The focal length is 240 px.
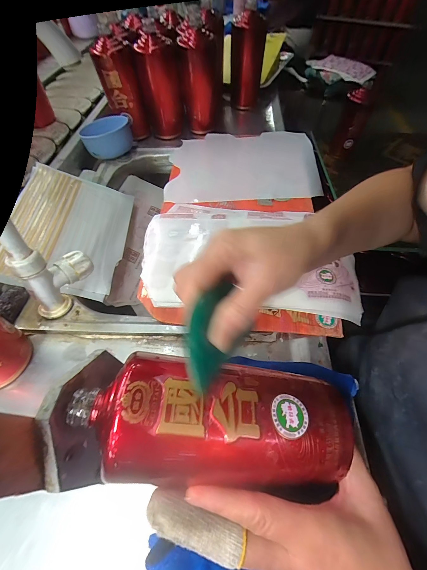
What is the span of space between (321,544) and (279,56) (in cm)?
90.7

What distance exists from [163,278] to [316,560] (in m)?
0.304

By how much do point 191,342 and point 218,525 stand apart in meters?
0.112

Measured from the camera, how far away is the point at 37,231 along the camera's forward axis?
0.385 metres

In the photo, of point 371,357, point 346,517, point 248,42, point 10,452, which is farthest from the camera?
point 248,42

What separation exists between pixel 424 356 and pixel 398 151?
2.684 ft

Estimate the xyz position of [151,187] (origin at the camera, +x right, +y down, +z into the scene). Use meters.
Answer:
(-0.139, -0.218, 0.547)

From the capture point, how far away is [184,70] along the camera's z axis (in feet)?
1.600

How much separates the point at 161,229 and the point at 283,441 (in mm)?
340

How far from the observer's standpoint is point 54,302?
0.316m

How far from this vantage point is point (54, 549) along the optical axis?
216 millimetres

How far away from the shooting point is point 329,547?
0.479 ft

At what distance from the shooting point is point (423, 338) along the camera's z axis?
21.9 centimetres

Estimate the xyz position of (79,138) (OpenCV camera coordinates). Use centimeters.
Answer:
(-26.4, -29.0, 48.3)

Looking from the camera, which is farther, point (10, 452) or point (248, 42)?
point (248, 42)

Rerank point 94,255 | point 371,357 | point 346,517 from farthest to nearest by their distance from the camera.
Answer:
point 94,255 > point 371,357 > point 346,517

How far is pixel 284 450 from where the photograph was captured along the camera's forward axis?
160 millimetres

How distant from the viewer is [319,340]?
11.97 inches

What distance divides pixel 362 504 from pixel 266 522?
7.5 cm

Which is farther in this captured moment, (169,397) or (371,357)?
(371,357)

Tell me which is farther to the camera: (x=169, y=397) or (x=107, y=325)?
(x=107, y=325)

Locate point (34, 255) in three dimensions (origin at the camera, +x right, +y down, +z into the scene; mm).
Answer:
(-202, -33, 277)

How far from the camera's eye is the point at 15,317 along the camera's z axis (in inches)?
12.86
